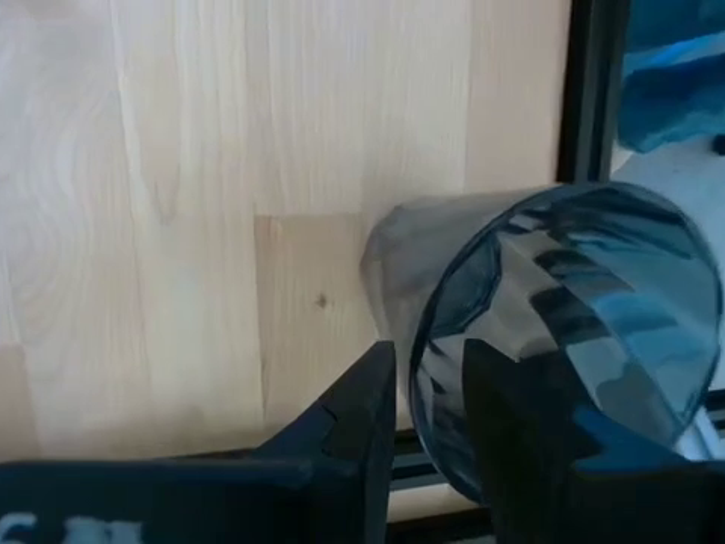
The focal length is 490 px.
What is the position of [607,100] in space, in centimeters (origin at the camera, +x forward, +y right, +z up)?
(23.4, 11.9, 8.3)

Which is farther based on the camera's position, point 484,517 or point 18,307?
point 484,517

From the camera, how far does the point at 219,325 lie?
0.216 metres

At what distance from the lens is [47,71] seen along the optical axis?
0.586 feet

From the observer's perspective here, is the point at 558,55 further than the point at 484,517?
No

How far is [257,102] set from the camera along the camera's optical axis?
0.199 meters

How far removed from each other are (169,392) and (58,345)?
4.9cm

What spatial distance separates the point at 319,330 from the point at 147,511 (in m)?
0.193

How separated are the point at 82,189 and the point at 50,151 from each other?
17 millimetres

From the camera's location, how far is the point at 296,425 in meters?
0.067

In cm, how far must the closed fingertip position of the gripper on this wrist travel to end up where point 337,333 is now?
12.5

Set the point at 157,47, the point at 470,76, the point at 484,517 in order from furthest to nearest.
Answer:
the point at 484,517 > the point at 470,76 > the point at 157,47

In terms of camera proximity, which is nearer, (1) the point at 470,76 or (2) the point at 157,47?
(2) the point at 157,47

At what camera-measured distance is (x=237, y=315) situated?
218 millimetres

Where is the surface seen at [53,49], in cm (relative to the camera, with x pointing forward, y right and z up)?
(17.7, -11.1, 8.0)

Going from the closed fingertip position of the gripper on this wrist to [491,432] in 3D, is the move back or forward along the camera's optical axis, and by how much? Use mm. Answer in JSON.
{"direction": "back", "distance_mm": 30}

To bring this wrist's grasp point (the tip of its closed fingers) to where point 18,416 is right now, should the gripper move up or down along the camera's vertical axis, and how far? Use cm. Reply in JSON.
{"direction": "down", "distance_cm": 4.0}

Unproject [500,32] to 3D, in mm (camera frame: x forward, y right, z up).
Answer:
(216, 62, 107)

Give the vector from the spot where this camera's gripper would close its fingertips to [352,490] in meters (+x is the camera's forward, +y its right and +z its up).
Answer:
(-0.061, -0.014, -0.002)

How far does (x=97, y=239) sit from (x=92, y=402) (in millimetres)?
71

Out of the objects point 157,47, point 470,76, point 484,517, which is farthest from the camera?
point 484,517

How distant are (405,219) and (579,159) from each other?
0.323 ft

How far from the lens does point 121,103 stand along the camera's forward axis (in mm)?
187

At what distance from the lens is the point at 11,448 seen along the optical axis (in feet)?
0.678

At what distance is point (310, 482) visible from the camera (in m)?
0.035

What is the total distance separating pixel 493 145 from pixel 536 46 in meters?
0.049

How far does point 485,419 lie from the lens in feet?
0.268
